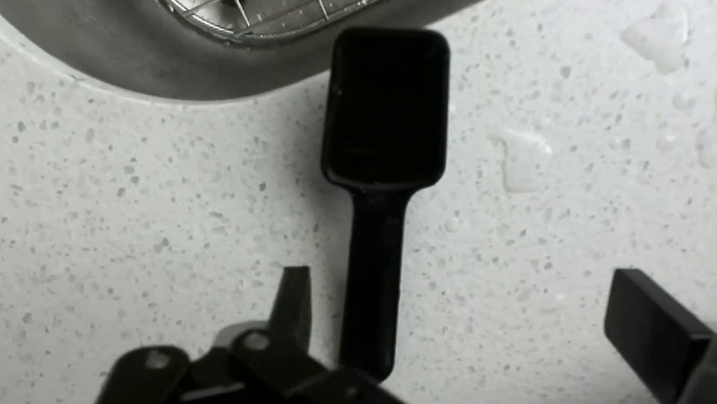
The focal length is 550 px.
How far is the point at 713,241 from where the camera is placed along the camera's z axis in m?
0.244

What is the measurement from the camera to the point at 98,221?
0.708 ft

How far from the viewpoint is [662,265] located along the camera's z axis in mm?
245

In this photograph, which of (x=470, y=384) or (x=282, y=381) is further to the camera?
(x=470, y=384)

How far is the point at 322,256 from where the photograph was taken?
0.229 meters

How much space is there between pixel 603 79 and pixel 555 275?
8.4cm

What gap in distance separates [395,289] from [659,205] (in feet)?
0.398

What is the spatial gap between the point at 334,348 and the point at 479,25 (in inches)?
5.72

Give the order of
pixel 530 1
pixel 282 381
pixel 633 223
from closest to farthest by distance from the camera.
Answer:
pixel 282 381
pixel 530 1
pixel 633 223

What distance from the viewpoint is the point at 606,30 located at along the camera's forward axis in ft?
0.707

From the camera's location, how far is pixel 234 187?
21.7cm

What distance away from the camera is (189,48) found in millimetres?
397

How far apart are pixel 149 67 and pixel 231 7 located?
11.8 cm

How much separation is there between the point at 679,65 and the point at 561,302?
4.25 inches

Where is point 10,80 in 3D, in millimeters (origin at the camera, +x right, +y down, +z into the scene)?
(-125, -44, 200)

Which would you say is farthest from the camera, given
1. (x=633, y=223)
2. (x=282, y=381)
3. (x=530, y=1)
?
(x=633, y=223)

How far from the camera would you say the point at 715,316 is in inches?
10.01

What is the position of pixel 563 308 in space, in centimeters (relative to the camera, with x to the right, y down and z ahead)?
(9.2, 4.8, 24.6)

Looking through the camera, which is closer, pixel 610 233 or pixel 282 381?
pixel 282 381

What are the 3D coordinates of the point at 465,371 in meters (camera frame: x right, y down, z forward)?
(0.049, 0.078, 0.250)

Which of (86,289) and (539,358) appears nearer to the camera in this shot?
(86,289)

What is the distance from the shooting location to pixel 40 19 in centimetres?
25.2

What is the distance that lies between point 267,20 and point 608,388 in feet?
1.082
